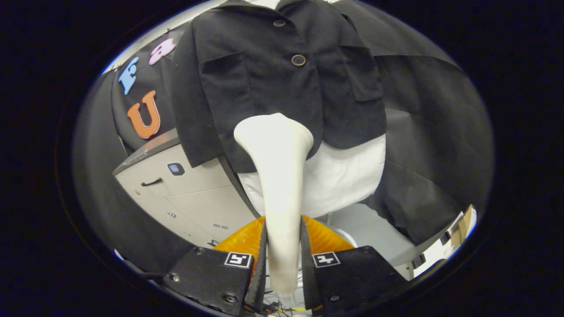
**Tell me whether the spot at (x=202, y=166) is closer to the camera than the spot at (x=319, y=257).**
No.

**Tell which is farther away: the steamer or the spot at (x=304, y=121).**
The spot at (x=304, y=121).

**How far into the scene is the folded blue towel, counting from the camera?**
Folded blue towel not visible.

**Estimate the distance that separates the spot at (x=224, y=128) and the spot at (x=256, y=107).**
2.6 inches.

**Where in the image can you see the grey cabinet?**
(x=184, y=189)

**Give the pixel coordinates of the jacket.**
(x=282, y=84)

